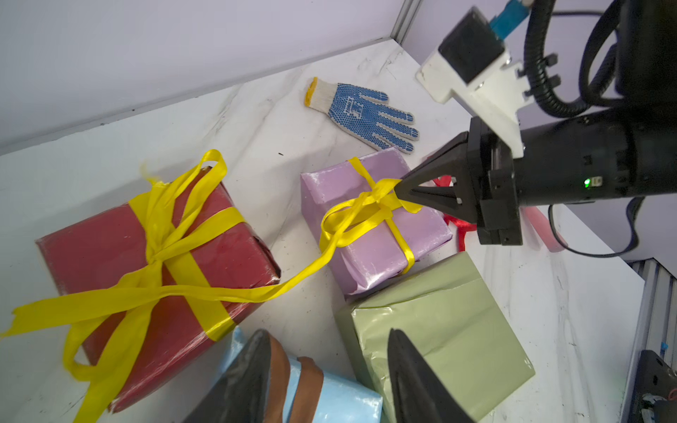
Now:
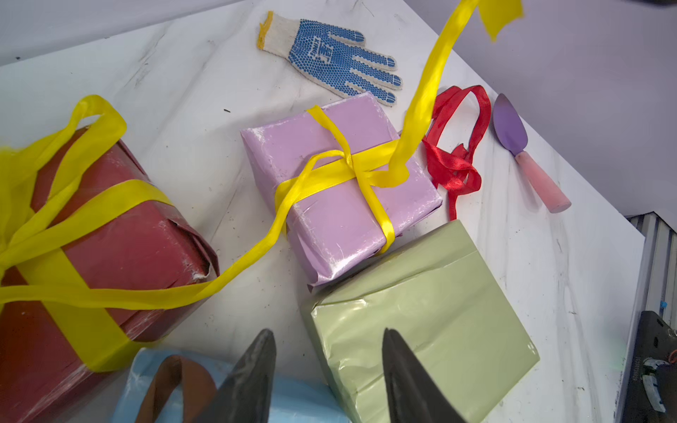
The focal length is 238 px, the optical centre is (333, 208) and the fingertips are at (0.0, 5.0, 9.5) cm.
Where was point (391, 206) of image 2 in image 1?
[411, 237]
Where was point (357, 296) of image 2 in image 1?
[385, 304]
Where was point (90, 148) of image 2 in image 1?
[207, 184]
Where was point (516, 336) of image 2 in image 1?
[514, 352]
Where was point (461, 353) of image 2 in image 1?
[466, 359]
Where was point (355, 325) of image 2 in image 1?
[383, 326]
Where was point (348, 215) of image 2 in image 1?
[379, 241]
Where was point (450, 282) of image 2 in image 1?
[458, 301]
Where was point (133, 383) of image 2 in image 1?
[236, 347]
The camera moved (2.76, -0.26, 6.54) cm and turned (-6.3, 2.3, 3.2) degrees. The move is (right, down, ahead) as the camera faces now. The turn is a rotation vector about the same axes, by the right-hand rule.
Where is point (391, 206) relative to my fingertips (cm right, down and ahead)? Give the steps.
In image 1: (411, 237)
Lens distortion: small, but non-square pixels can throw off triangulation
Depth by eye ~ 20.5 cm
Right of the camera = (x - centre x) * depth / focal length = (391 - 333) * 20.5 / 238 = 5.0 cm
Down from the camera = (y - centre y) * depth / focal length = (206 - 208) * 20.5 / 238 = -0.2 cm
Offset = (right, down, depth) - fingertips = (5.0, -0.2, 20.5) - (0.0, 5.0, 9.5) = (5.0, -5.2, 11.0) cm
Between the fingers? no
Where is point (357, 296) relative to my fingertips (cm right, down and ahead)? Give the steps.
In image 1: (385, 304)
Lens distortion: small, but non-square pixels can throw off triangulation
Depth by eye ~ 18.1 cm
Right of the camera ~ 1.9 cm
Down from the camera ~ 6.3 cm
Offset = (right, down, depth) - fingertips = (1.9, 6.3, 18.1) - (0.0, 5.0, 9.5) = (1.9, 1.3, 8.6) cm
Between the fingers? no
